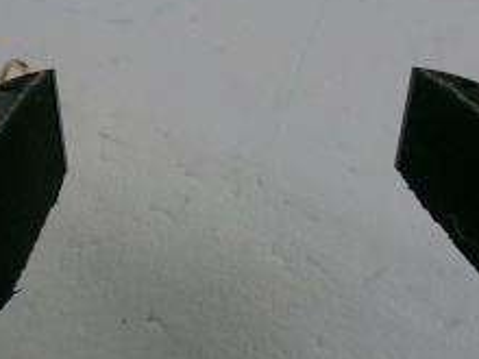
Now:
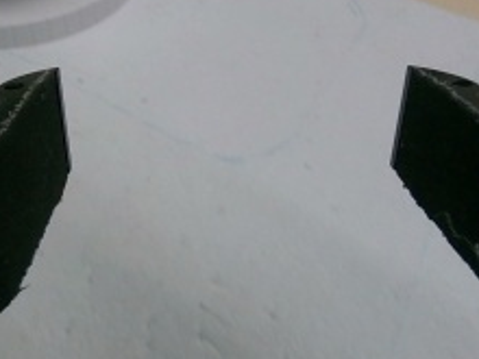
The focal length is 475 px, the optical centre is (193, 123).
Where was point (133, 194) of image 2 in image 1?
[31, 58]
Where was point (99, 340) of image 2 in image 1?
hidden
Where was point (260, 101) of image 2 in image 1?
out of view
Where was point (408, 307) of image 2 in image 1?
[285, 114]
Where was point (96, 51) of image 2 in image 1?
out of view
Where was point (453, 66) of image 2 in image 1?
out of view
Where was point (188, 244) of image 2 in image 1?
[86, 90]
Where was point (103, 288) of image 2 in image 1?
hidden
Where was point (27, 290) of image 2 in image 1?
out of view
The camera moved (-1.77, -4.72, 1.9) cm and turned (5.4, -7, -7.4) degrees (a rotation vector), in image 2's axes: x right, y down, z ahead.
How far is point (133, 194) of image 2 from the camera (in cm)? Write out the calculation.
In image 1: (31, 58)
Lens distortion: small
Without the rotation = (31, 58) rotated by (-5.4, 7, 7.4) degrees = (101, 89)
Disparity in y = 89 - 194 = -105 px
Pixels from centre = 89 - 123 = -34 px
Depth = (focal length · move down - pixels from centre · move ahead) / disparity = (475 · (-4.72) - (-34) · 1.9) / (-105) = (-2242 - (-64.6)) / (-105) = -2177.4 / (-105) = 20.7 cm
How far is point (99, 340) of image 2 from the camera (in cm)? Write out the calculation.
In image 1: hidden, so can't triangulate
Depth by eye ≈ 16.2 cm
